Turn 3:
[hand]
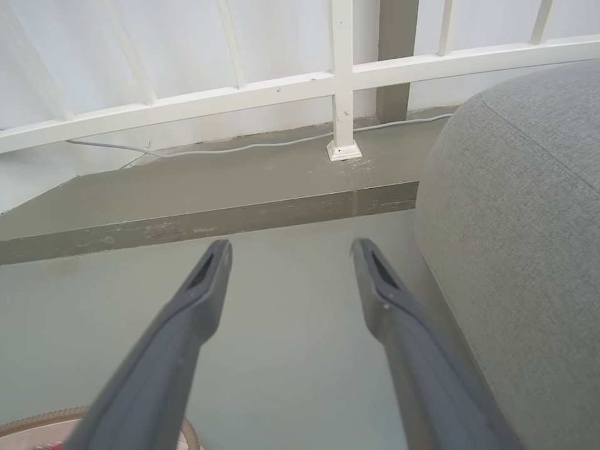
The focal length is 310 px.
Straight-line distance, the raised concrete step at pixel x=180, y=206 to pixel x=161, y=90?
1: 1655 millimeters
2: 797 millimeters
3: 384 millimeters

3

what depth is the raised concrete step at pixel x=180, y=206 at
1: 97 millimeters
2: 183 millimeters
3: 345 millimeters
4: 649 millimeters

4

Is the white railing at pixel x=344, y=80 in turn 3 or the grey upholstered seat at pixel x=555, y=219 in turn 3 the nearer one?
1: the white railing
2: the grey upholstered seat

2

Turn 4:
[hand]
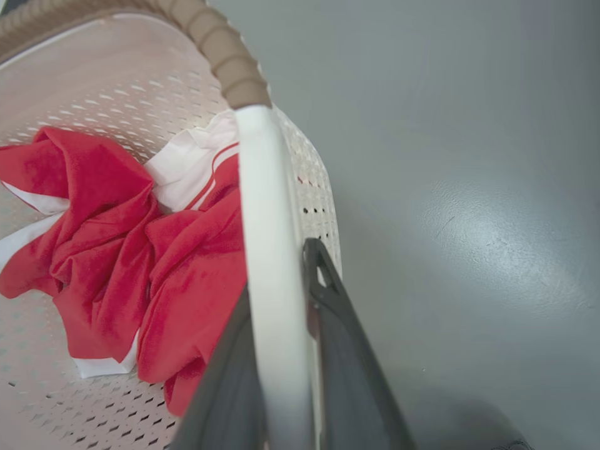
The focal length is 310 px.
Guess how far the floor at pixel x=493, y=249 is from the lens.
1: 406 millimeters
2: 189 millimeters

2

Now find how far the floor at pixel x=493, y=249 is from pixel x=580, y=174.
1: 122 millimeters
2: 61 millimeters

2

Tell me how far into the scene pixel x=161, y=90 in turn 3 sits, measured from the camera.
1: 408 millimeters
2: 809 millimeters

2

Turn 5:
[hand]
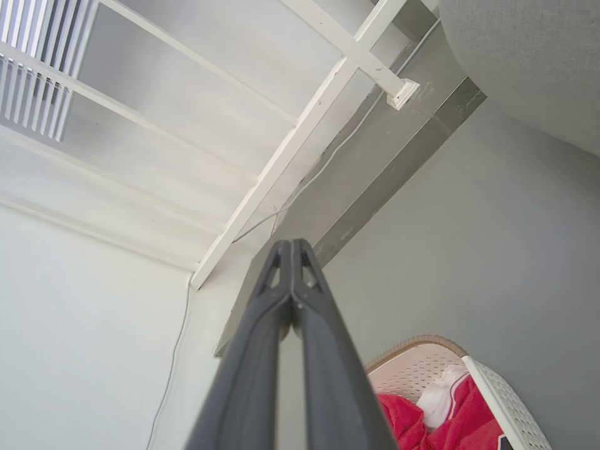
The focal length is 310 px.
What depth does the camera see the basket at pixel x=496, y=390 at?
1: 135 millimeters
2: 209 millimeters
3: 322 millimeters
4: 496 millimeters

3

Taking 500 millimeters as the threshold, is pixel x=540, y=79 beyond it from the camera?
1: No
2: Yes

1

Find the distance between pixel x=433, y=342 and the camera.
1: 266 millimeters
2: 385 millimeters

2

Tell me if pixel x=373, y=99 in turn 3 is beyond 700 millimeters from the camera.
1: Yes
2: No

1

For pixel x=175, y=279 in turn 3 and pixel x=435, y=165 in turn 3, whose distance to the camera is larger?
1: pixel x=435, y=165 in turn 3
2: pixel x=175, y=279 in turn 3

2

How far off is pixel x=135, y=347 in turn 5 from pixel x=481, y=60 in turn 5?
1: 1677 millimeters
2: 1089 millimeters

2

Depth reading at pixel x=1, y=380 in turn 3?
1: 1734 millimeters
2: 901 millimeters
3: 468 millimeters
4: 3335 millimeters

3

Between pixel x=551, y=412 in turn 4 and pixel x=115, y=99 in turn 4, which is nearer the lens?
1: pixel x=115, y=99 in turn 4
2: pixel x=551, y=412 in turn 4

1

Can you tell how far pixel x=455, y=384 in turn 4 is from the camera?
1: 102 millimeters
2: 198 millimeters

2

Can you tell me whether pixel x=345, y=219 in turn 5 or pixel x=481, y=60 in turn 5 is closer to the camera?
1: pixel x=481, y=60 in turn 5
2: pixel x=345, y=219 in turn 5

1

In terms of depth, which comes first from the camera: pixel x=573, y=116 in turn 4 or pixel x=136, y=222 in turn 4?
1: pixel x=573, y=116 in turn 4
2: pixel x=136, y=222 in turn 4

1

